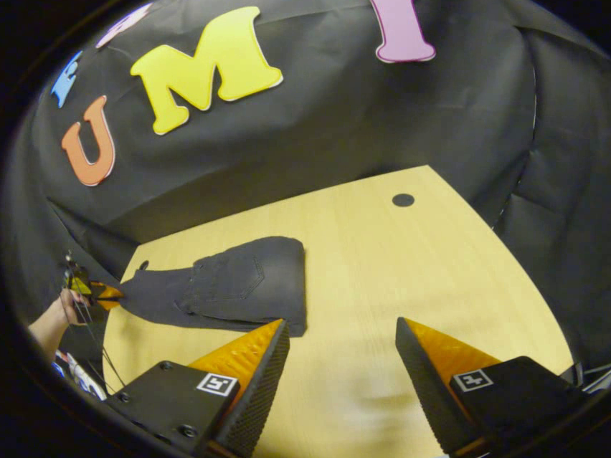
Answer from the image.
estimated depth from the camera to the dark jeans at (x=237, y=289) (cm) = 39
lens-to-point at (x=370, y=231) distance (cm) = 49
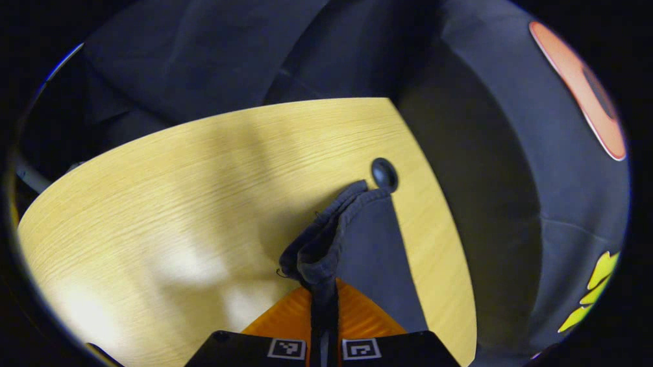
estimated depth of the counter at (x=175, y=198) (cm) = 17
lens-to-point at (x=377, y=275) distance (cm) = 24
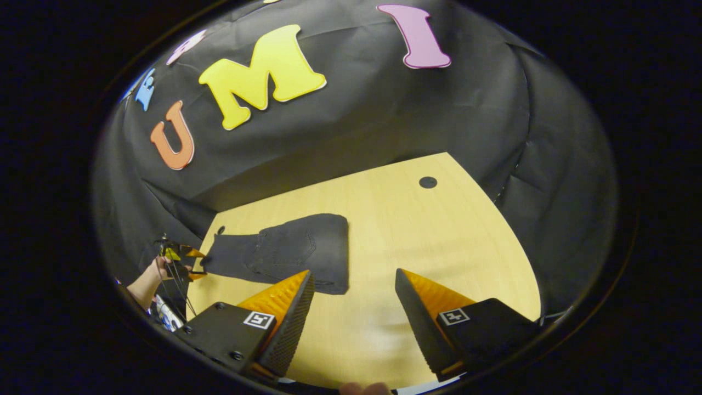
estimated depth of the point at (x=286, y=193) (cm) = 67
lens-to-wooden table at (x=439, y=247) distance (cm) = 35
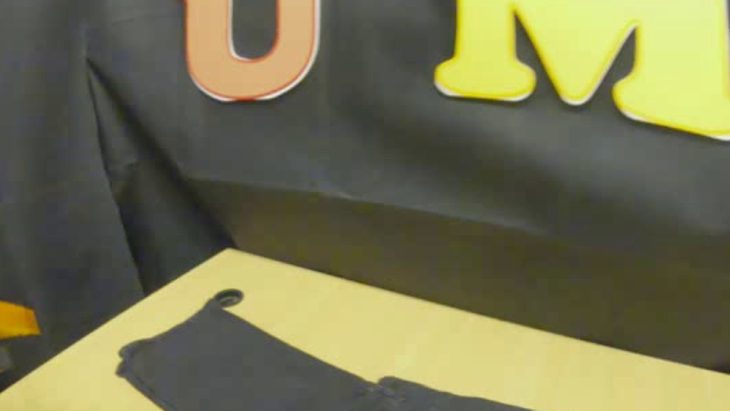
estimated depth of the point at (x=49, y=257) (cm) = 81
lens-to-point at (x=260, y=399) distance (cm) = 43
